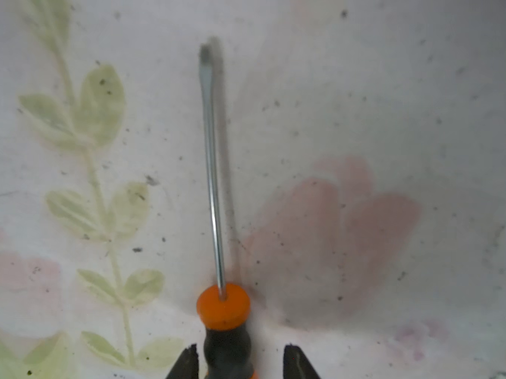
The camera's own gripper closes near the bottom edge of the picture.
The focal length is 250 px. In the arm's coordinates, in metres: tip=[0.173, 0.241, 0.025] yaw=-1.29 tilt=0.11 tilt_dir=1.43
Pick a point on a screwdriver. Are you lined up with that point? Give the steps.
Screwdriver: pixel (222, 306)
Spot straight below the gripper: (240, 361)
Gap right in the image ≈ -0.007 m
Gap up in the image ≈ 0.022 m
Image right, in the arm's axes = (cos(yaw), sin(yaw)) = (cos(-1.29), sin(-1.29)) = (0.277, -0.961)
Image up, in the arm's axes = (-sin(yaw), cos(yaw)) = (0.961, 0.277)
Move = gap right × image right + gap up × image up = -0.007 × (0.277, -0.961) + 0.022 × (0.961, 0.277) = (0.019, 0.013) m
Goal = tip + move = (0.173, 0.241) + (0.019, 0.013) = (0.192, 0.254) m
Length of the move = √(0.019² + 0.013²) = 0.023 m
Lined up (within 0.02 m)? 0.023 ≥ 0.02, so no
